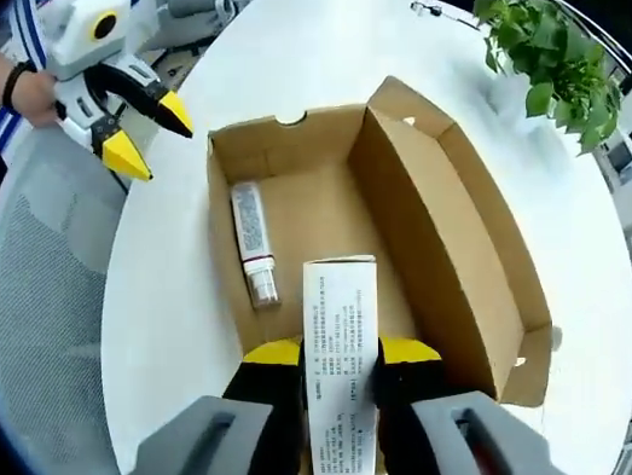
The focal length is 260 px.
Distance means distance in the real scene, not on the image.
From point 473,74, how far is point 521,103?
20.7 centimetres

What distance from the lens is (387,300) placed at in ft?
0.790

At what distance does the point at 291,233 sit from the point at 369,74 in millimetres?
338

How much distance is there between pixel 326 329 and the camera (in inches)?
3.54

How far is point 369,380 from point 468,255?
0.514 ft

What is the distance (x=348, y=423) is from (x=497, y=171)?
0.413 metres

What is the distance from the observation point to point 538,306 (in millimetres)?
206

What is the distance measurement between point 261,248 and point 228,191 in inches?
2.74

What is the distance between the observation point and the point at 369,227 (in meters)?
0.269

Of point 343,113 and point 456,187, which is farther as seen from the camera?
point 456,187

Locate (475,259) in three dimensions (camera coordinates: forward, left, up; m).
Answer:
(0.198, -0.144, -0.021)

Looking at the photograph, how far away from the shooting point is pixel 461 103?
1.264 ft

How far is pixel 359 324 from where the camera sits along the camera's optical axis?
89 mm

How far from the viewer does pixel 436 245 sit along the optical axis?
0.588ft

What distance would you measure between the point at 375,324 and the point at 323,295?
2.2 centimetres

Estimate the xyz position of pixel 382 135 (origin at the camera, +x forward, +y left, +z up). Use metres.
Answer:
(0.213, -0.059, 0.092)

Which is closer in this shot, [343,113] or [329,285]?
[329,285]

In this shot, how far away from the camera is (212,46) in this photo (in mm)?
407

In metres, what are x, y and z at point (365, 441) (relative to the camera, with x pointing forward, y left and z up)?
(0.077, -0.017, -0.083)

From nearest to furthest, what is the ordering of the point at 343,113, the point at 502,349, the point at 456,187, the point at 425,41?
the point at 502,349
the point at 343,113
the point at 456,187
the point at 425,41

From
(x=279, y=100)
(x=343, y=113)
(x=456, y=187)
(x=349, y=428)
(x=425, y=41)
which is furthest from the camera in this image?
(x=425, y=41)

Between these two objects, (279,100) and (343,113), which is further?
(279,100)

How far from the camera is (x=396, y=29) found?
0.504 m
